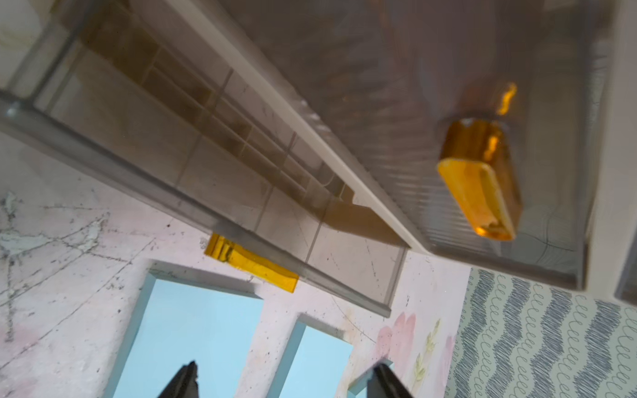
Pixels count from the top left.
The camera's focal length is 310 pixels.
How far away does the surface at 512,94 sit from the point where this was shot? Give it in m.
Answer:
0.069
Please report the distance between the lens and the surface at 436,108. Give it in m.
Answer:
0.079
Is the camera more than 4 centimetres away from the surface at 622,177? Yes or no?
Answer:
yes
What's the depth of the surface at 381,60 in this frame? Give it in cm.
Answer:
7.1
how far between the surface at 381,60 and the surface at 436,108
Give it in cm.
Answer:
1.8
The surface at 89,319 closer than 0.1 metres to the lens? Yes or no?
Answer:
no
